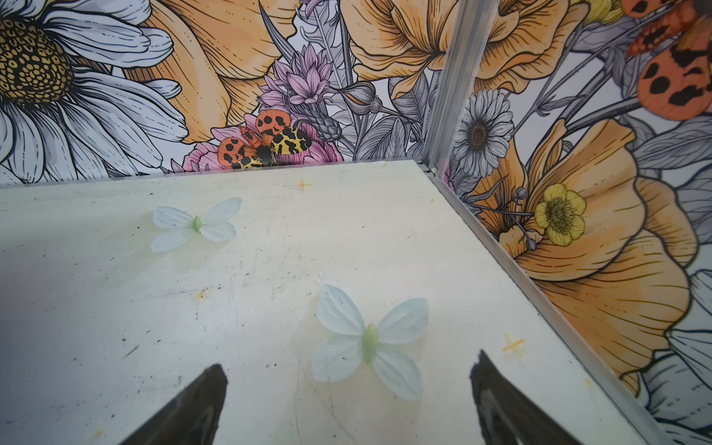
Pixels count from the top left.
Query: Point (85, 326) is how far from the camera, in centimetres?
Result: Approximately 20.6 cm.
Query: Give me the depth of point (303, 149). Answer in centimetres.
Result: 43.4 cm, roughly.
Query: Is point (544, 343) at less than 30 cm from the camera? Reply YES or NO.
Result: YES
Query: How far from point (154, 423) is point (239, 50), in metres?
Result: approx 0.391 m
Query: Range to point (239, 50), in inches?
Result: The depth is 13.0 in.
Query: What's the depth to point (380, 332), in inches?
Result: Approximately 8.5 in.
